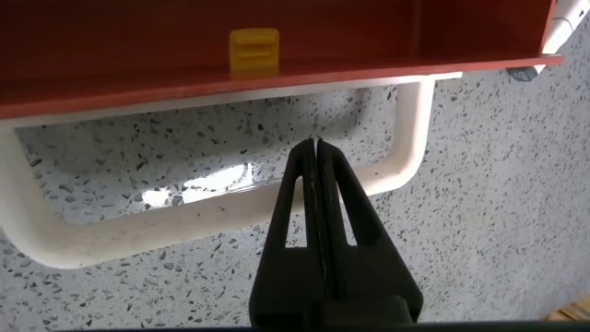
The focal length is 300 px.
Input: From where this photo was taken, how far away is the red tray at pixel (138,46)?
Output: approximately 0.110 m
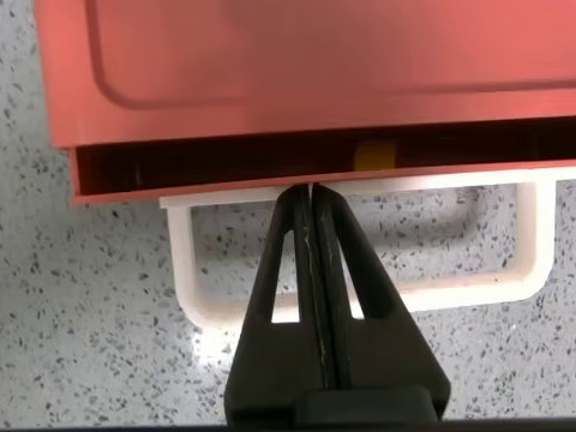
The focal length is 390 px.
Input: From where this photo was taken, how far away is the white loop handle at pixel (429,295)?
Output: approximately 0.156 m
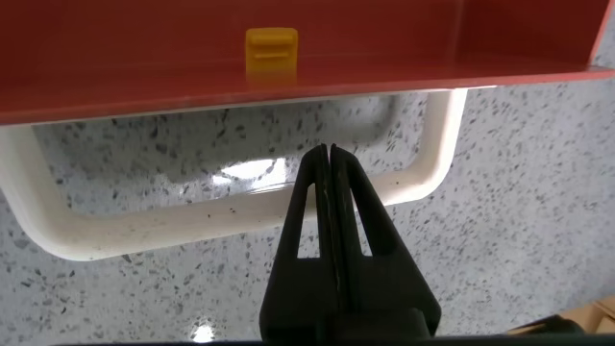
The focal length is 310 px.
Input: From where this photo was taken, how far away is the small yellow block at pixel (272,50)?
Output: approximately 0.100 m
